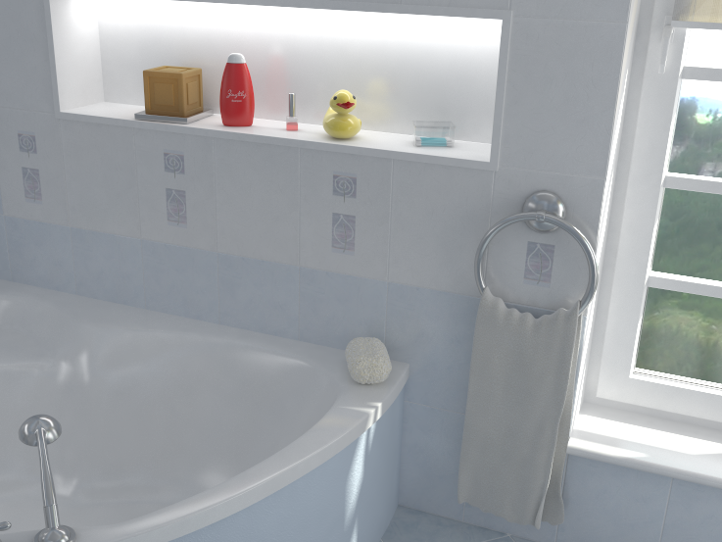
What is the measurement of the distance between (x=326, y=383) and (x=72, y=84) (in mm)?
1134

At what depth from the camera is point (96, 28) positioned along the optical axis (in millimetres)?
2554

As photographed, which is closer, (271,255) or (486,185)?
(486,185)

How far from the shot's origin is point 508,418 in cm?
215

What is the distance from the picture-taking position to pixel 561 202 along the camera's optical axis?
78.6 inches

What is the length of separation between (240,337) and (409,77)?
838mm

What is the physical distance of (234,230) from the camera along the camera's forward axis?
237 centimetres

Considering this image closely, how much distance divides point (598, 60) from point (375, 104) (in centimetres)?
63

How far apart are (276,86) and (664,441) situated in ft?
4.53

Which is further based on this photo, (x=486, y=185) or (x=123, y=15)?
(x=123, y=15)

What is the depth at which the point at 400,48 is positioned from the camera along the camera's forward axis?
2.24 m

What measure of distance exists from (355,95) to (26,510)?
143cm

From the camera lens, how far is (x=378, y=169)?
2151mm

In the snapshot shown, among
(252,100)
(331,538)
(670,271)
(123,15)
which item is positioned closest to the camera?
(331,538)

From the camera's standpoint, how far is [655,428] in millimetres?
2234

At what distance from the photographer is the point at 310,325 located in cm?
237

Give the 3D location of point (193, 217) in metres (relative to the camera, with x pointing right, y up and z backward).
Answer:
(-0.46, 0.15, -2.41)

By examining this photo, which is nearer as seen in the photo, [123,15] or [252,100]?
[252,100]

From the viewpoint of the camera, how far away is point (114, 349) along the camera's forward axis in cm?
242

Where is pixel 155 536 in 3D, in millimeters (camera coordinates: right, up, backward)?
(-385, -497, -1607)

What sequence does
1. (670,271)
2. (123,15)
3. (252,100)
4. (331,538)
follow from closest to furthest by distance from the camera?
(331,538), (670,271), (252,100), (123,15)

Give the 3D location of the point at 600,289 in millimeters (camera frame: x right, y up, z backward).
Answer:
(617, -48, -2248)

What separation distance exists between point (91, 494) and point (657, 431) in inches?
60.0
